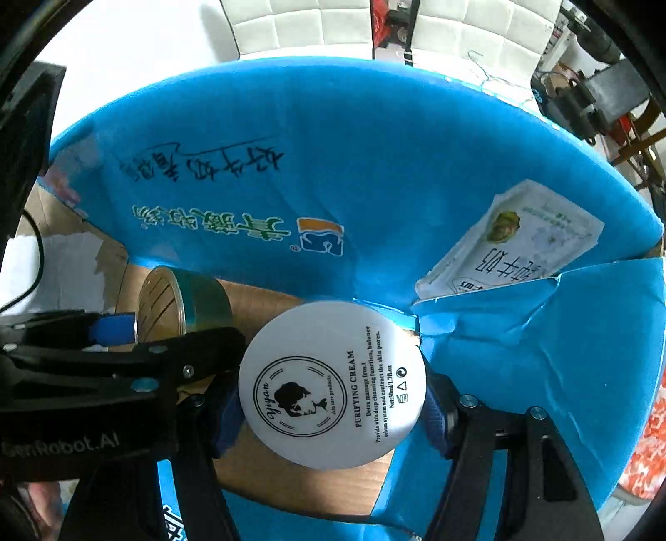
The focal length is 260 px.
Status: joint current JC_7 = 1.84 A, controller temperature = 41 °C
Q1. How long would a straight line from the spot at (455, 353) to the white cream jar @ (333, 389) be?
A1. 6.7 centimetres

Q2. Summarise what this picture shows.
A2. A black robotic gripper holds a round white jar of purifying cream over an open blue bag or box that also contains a small packet and a cylindrical container.

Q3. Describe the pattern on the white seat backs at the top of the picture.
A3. A grid of stitched squares

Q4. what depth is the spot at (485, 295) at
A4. I'd estimate 8.1 centimetres.

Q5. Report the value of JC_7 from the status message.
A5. 1.84 A

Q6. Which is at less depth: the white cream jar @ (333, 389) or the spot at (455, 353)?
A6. The white cream jar @ (333, 389) is closer to the camera.

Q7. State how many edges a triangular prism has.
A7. Nine edges

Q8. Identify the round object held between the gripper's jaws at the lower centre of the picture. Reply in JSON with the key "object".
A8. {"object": "cream jar"}

